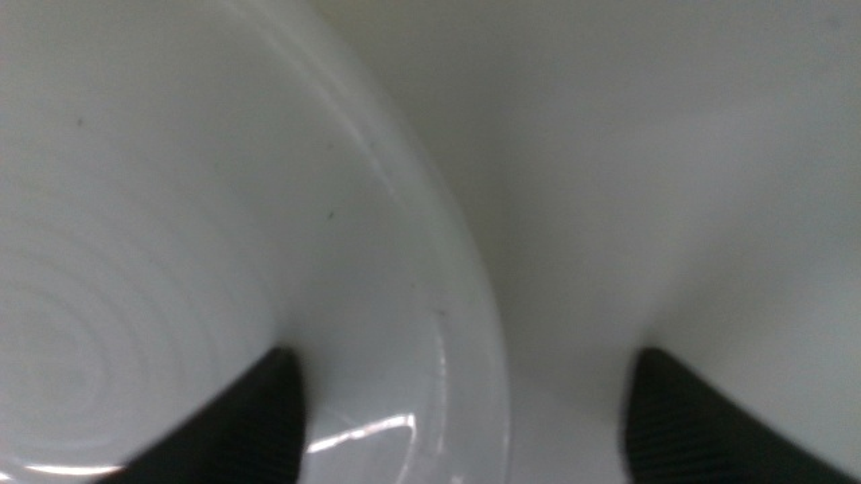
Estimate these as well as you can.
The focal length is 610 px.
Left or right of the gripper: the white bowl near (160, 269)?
Should be left.
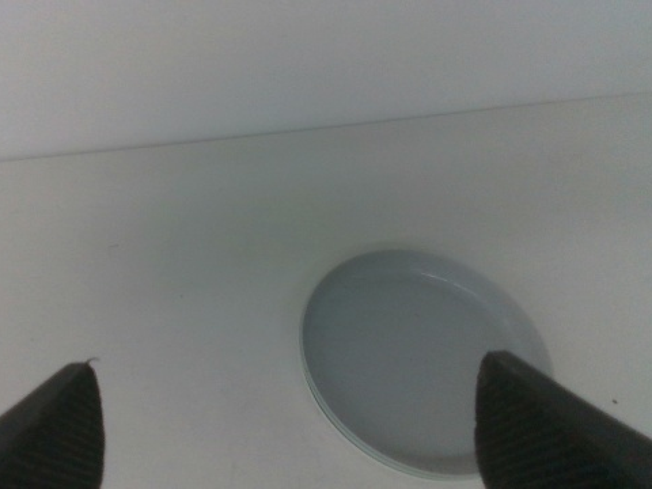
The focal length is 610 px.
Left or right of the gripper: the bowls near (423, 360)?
Should be right.
